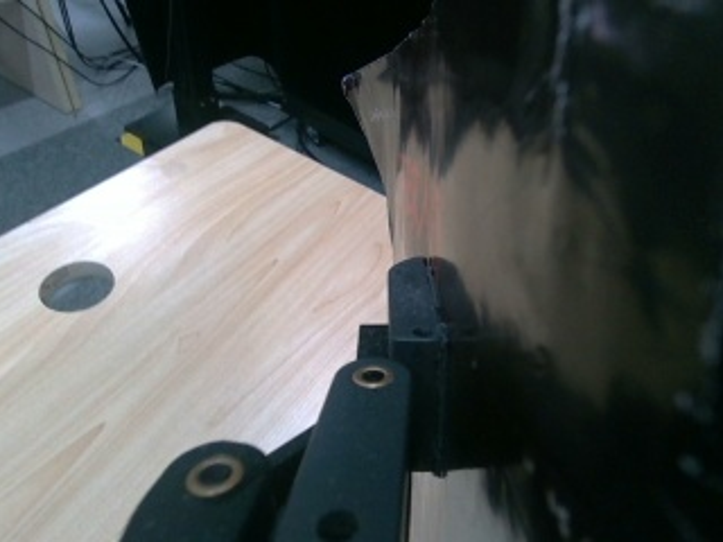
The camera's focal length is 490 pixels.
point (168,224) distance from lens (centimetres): 43
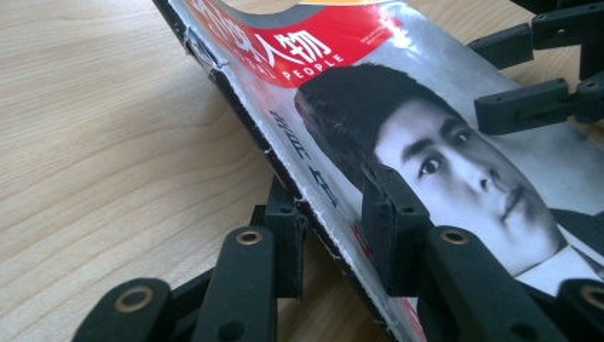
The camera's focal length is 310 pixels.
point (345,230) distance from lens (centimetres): 9
